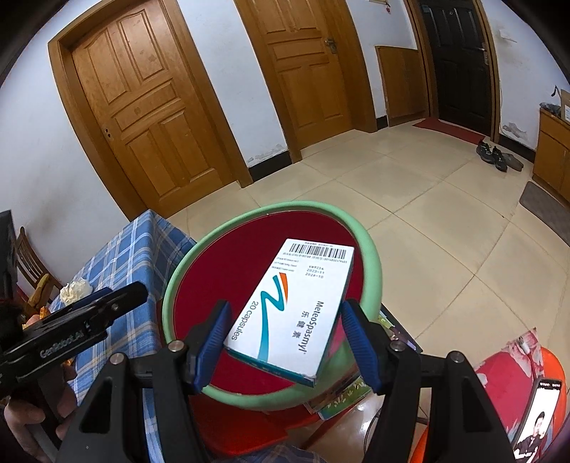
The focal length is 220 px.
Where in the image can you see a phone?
[538, 417]

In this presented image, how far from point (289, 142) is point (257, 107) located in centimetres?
39.0

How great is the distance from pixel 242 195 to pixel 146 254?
1317mm

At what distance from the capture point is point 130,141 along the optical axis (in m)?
1.20

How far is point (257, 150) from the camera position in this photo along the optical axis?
1.50 m

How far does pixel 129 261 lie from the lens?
281 millimetres

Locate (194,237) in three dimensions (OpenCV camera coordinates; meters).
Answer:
(-0.596, -0.065, 1.347)

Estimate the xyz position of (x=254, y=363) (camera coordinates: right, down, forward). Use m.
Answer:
(-0.015, 0.055, 0.093)

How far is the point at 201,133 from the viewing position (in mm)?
1422

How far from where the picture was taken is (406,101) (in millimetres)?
1702

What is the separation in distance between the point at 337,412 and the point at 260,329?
0.33m

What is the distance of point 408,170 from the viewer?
1202mm

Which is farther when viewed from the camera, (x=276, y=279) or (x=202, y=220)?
(x=202, y=220)

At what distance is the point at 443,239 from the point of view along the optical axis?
2.570 ft

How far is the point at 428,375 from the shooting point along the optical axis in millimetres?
59

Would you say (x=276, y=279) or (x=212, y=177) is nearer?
(x=276, y=279)

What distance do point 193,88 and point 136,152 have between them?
2.132ft

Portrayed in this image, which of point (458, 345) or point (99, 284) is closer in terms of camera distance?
point (99, 284)
